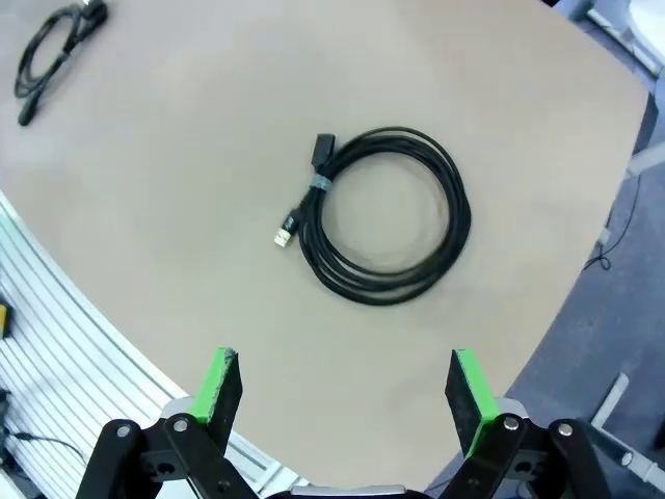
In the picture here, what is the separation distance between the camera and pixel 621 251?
1107 millimetres

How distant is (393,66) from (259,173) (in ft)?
0.57

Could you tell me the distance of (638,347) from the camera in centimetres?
108.5

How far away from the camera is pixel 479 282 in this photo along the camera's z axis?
0.33 metres

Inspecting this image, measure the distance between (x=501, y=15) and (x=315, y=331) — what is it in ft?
1.32

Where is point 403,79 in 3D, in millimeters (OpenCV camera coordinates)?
(70, -178, 340)

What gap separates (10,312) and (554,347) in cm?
152.5

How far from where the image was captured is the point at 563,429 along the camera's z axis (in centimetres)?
8.3

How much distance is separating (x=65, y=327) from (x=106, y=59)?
0.43 metres

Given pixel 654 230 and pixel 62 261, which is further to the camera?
pixel 654 230

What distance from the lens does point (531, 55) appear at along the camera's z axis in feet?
1.08

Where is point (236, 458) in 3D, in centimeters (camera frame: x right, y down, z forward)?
(-14.1, 29.0, 47.9)

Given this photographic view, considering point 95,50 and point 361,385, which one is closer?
point 361,385

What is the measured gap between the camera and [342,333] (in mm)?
334

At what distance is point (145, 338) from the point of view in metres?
0.35

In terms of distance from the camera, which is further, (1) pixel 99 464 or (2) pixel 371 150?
(2) pixel 371 150

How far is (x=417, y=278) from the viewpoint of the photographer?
319mm

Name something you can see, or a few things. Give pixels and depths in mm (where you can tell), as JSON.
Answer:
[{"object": "power cable coil", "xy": [52, 44]}, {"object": "thinner coil", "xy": [382, 213], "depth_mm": 336}]
